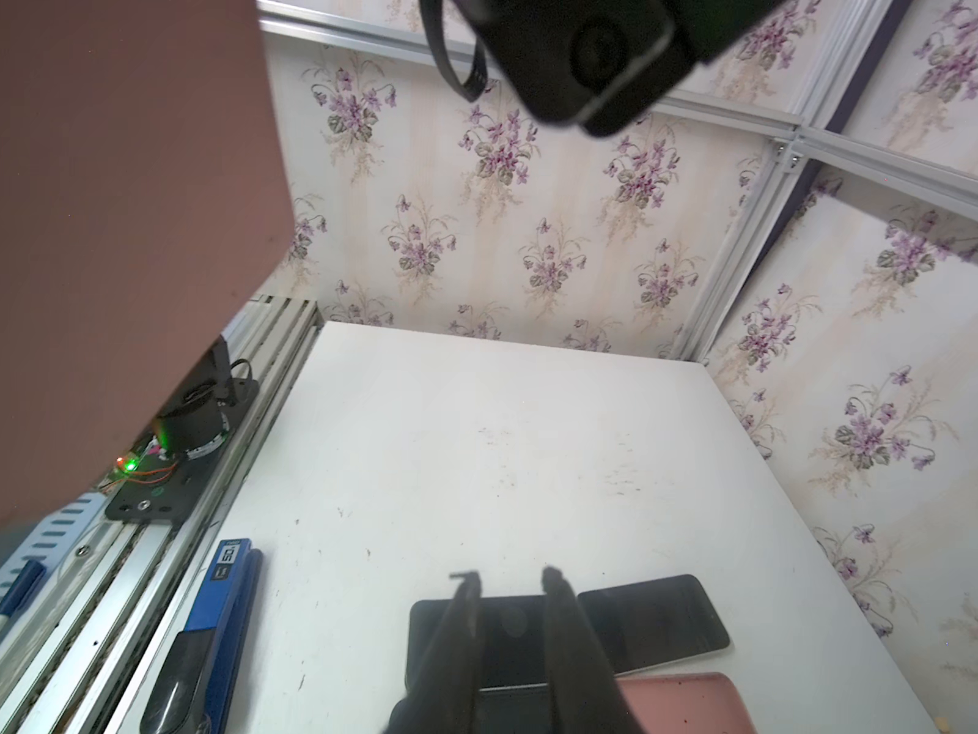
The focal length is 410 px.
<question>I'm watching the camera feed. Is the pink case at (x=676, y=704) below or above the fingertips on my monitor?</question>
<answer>Below</answer>
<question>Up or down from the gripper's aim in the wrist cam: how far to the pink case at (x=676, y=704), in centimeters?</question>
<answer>Down 33.0 centimetres</answer>
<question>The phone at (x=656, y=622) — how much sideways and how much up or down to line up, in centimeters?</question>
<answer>Right 15.1 centimetres and down 31.1 centimetres</answer>
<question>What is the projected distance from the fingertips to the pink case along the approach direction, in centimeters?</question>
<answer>14.2 centimetres</answer>
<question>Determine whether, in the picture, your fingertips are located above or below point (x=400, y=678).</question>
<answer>Above</answer>
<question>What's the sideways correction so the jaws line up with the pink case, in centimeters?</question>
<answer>Right 15.3 centimetres</answer>
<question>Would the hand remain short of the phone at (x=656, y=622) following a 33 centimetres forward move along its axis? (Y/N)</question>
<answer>N</answer>
